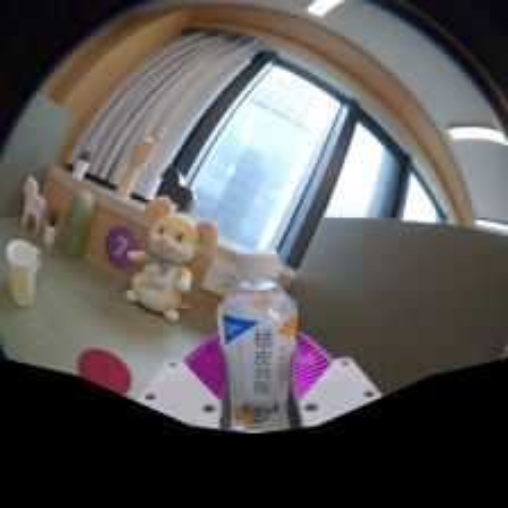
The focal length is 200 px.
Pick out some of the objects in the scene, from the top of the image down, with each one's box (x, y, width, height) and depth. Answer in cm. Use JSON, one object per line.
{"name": "wooden hand sculpture", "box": [116, 122, 50, 78], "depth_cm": 50.9}
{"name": "black horse figurine", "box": [159, 166, 36, 47], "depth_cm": 53.5}
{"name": "plush mouse toy", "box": [125, 197, 93, 125], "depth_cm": 40.3}
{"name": "purple round sign", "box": [104, 227, 34, 41], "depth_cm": 46.0}
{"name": "white power socket", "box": [202, 259, 36, 38], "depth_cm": 53.3}

